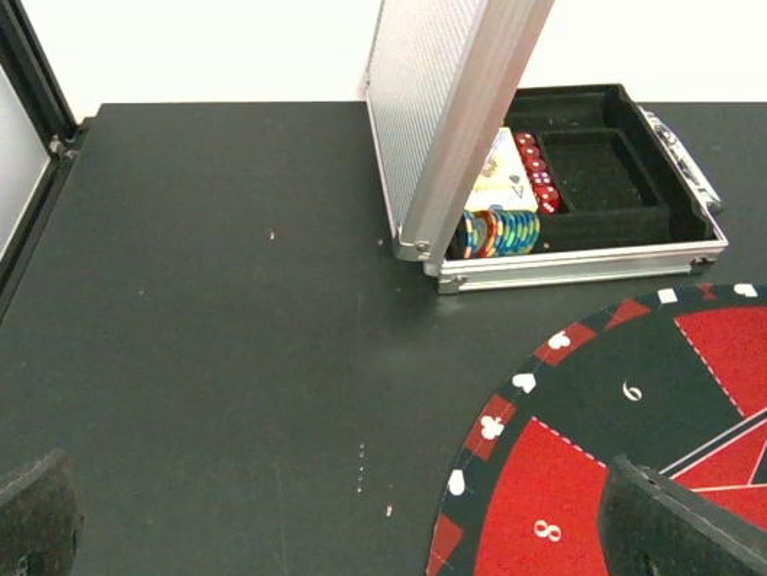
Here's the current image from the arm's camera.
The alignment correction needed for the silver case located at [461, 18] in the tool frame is 6 centimetres to the right and 7 centimetres up.
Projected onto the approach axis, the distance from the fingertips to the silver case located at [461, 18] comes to 24 centimetres.
